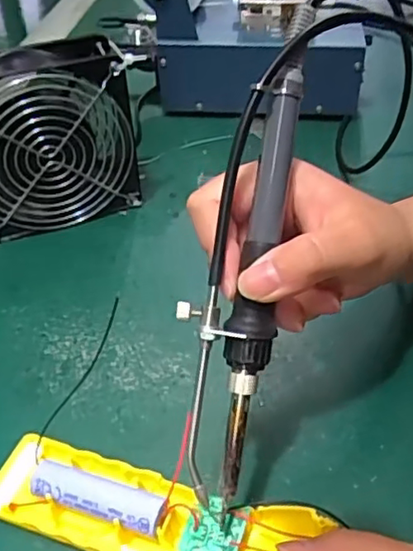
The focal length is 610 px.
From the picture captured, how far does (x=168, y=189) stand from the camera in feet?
1.62

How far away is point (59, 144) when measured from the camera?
41.9 cm

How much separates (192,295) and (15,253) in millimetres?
134

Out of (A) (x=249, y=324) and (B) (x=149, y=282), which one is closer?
(A) (x=249, y=324)

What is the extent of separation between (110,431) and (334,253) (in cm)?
17.2

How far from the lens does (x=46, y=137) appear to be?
411 millimetres

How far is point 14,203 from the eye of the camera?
0.43 meters

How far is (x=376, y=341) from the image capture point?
0.37 metres

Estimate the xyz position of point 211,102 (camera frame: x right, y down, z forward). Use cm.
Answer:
(0.5, -15.6, 55.7)

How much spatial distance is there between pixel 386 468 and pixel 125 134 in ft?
0.92

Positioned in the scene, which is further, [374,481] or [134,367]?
[134,367]

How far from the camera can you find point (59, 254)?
0.44 meters

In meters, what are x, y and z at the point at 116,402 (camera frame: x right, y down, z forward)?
(-0.051, 0.073, 0.353)

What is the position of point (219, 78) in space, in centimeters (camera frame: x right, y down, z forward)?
(1.2, -17.2, 53.8)

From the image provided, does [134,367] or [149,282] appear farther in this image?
[149,282]

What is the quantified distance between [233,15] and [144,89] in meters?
0.11

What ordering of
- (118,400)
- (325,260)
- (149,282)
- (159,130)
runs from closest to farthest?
(325,260) → (118,400) → (149,282) → (159,130)

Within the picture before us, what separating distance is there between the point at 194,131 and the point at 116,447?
0.32 m

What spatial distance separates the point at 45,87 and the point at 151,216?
0.12m

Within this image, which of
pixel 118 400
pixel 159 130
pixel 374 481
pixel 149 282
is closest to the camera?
pixel 374 481

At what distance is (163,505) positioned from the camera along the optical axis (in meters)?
0.28

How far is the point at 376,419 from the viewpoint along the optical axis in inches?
13.15

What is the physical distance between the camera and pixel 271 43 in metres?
0.52
